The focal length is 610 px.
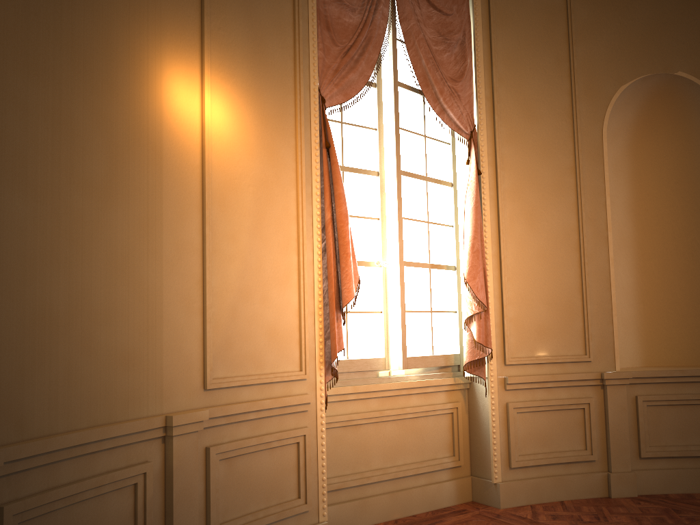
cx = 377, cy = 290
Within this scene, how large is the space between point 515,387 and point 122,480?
273 cm

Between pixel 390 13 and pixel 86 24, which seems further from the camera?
pixel 390 13

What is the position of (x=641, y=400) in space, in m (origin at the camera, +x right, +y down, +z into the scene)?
(1.92, 0.81, 4.43)

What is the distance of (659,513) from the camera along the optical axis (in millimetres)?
3916

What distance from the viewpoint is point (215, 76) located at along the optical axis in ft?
9.90

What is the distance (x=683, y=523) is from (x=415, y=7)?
378cm

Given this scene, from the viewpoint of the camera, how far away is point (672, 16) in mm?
4670

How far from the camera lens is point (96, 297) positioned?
2.31m

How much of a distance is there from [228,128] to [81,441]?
65.4 inches

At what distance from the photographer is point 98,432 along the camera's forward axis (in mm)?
2232

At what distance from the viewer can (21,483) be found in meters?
1.96

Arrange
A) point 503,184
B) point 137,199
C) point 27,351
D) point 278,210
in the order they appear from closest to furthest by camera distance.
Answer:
point 27,351, point 137,199, point 278,210, point 503,184

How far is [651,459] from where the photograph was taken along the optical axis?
442 centimetres

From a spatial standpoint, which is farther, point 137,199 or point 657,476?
point 657,476

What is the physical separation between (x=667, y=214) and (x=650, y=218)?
133 mm

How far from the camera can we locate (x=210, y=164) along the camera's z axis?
293 cm

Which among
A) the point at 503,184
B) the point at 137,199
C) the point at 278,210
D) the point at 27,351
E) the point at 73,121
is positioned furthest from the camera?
the point at 503,184

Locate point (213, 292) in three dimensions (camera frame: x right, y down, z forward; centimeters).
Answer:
(-79, 1, 291)

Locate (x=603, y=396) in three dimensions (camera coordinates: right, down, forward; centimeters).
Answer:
(165, 77, 443)

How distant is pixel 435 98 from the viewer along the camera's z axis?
4.21 metres

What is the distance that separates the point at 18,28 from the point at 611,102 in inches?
157

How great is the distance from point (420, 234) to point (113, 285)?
7.52 feet

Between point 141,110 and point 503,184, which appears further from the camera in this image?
point 503,184
